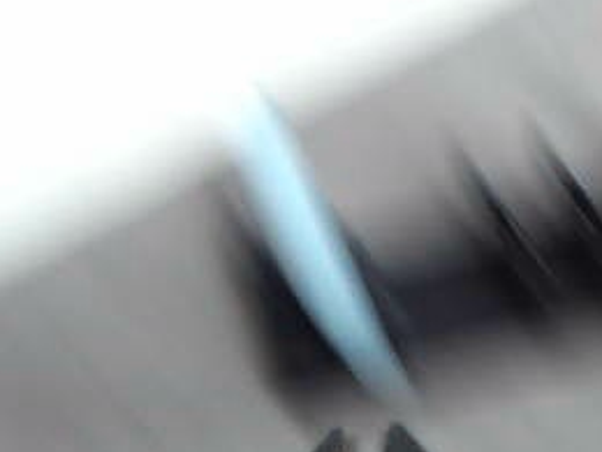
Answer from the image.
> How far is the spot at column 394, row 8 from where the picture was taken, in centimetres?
95.5 centimetres from the camera.
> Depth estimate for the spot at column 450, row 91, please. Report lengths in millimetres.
Its depth is about 916 millimetres.
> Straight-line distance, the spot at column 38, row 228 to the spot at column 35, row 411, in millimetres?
My estimate is 178 millimetres.
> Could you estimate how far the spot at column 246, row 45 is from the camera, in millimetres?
872 millimetres.
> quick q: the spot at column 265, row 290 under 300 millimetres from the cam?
no
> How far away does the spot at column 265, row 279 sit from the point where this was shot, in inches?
I'd say 27.1 inches.
